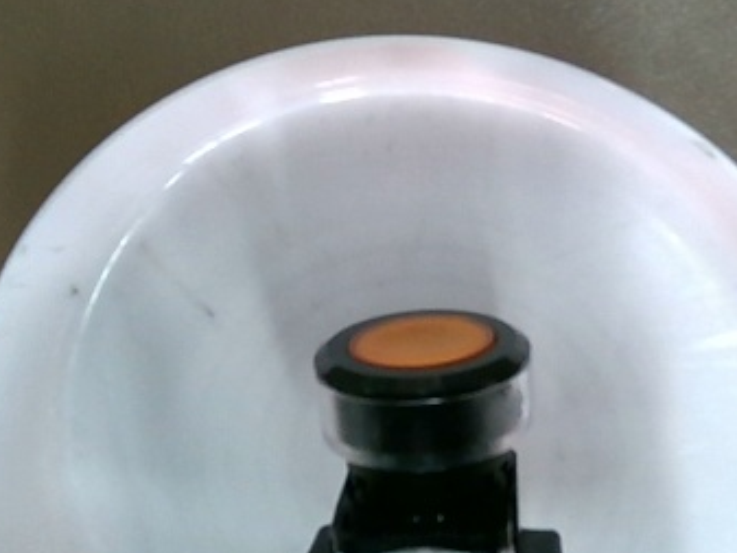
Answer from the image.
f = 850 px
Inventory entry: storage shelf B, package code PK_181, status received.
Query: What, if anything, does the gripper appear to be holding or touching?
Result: The gripper appears to be holding a round black object with a flat orange top.
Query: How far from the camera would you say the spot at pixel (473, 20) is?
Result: about 6.6 inches
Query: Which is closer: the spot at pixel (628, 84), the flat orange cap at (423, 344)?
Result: the flat orange cap at (423, 344)
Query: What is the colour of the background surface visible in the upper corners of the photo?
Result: The background surface is brown.
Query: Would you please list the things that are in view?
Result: The photo shows a large white round dish, a black round object with an orange top, black gripper parts and a brown surface.
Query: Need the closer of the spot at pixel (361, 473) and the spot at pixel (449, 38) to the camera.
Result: the spot at pixel (361, 473)
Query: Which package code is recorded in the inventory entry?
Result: The recorded package code is PK_181.
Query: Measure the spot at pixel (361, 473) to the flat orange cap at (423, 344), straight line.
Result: about 0.9 inches
